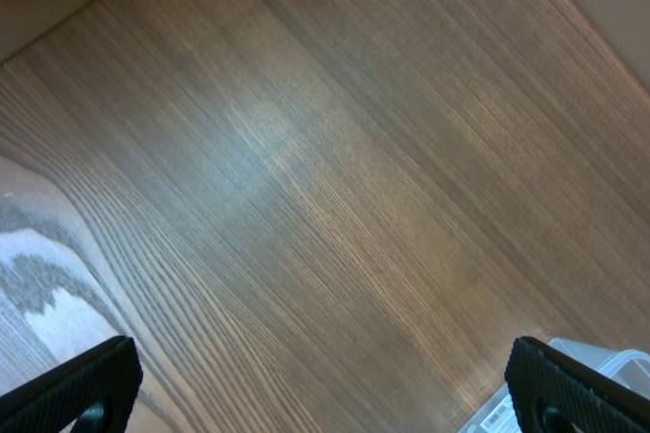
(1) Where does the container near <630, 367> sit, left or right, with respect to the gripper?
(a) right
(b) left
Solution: (a) right
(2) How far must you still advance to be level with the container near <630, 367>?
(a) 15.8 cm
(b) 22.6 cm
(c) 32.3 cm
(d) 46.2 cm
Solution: (a) 15.8 cm
